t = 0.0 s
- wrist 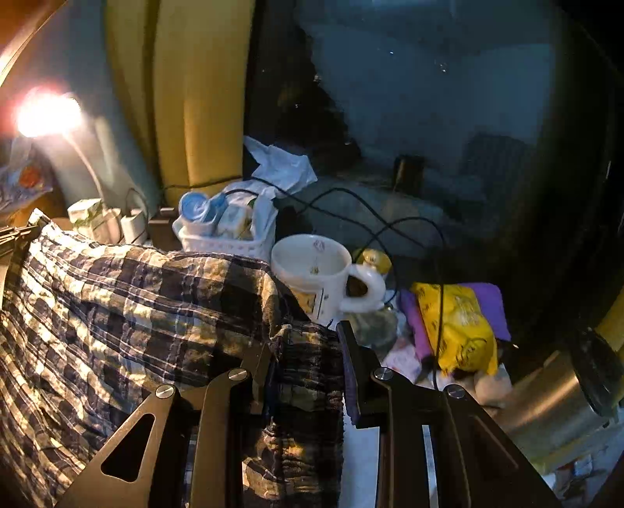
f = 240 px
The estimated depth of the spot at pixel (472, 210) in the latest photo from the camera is 349 millimeters.
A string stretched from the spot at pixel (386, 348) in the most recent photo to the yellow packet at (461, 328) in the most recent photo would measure 92 millimeters.
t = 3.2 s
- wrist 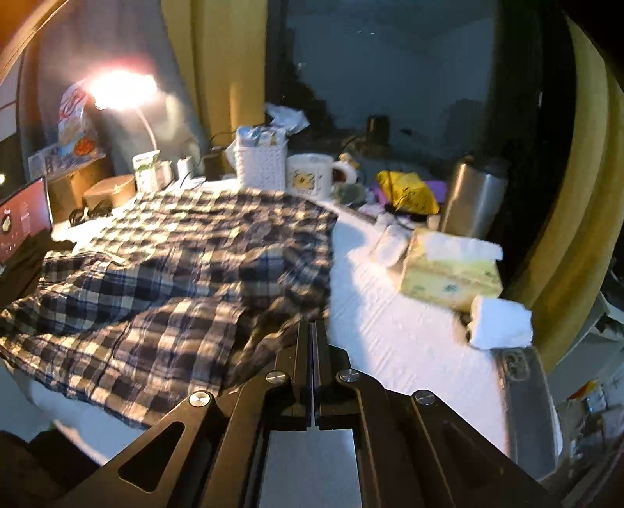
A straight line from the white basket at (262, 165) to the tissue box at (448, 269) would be 375 millimeters long.
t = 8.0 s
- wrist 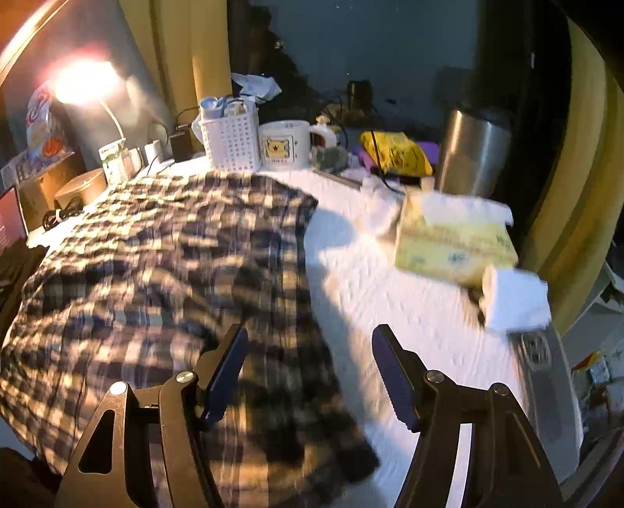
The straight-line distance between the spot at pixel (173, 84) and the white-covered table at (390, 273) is 542 millimeters.
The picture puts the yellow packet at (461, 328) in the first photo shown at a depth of 227 millimeters.
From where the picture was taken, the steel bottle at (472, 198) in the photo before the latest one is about 250 millimeters away.
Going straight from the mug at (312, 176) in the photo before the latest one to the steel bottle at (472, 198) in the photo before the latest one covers 297 millimeters.
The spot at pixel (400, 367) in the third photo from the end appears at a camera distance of 245 millimeters.
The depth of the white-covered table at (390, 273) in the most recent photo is 220 millimeters.
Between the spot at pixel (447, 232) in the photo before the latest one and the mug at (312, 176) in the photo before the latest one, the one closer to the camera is the spot at pixel (447, 232) in the photo before the latest one.
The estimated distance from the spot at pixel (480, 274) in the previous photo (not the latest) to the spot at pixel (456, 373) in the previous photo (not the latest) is 110 millimeters.
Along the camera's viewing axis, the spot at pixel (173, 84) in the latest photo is 331 millimeters out.
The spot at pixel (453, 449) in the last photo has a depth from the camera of 40 millimeters.
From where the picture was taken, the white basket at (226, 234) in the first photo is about 228 millimeters away.
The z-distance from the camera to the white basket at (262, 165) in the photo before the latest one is 434 millimeters.
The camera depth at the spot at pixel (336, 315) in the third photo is 191 millimeters.
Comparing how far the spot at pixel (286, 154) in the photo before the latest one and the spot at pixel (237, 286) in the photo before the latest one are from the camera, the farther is the spot at pixel (286, 154) in the photo before the latest one.
